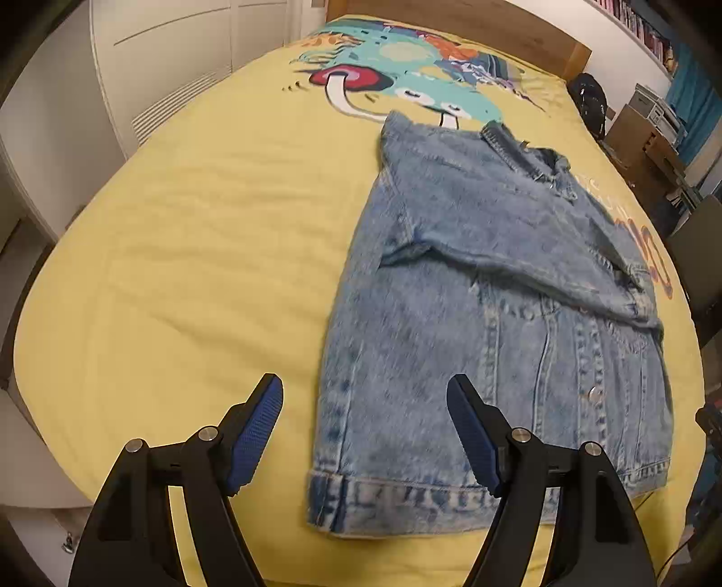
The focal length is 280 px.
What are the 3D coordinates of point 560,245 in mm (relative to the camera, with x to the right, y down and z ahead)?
(234, -69, 261)

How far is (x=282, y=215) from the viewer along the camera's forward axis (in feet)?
0.835

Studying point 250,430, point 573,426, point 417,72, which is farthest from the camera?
point 417,72

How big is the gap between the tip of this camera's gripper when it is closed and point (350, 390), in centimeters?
6.2

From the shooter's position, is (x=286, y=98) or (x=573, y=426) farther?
(x=286, y=98)

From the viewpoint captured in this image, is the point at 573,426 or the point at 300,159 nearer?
the point at 573,426

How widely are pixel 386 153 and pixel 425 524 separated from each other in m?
0.370

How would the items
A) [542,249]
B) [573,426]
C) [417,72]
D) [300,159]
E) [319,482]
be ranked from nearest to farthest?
[319,482], [573,426], [542,249], [300,159], [417,72]

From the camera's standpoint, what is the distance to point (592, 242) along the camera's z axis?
28.3 cm

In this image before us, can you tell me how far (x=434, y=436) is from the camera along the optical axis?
183mm

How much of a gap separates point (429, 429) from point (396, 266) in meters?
0.137

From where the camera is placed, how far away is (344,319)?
21.1cm

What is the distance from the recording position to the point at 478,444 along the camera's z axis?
78 millimetres

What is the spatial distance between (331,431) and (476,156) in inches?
15.74

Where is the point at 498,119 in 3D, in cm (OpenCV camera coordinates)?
(32.2, -43.3, 48.6)

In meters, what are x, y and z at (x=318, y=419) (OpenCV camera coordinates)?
(-0.028, 0.077, 0.174)

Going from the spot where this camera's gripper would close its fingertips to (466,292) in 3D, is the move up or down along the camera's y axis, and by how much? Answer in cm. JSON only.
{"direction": "up", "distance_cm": 4.5}

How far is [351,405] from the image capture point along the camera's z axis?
18.2cm

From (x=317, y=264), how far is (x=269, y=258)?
43 millimetres

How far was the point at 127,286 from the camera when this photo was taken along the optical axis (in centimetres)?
20.4

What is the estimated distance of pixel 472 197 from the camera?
27.1 centimetres

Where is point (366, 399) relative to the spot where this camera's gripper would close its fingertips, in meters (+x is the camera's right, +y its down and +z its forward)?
(0.004, 0.032, 0.058)

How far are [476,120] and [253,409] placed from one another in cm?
61.2

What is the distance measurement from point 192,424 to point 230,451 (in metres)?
0.137

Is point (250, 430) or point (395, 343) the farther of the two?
point (395, 343)

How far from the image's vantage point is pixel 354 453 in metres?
0.164

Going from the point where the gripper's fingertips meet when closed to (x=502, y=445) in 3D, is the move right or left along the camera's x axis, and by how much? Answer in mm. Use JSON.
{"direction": "right", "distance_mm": 43}
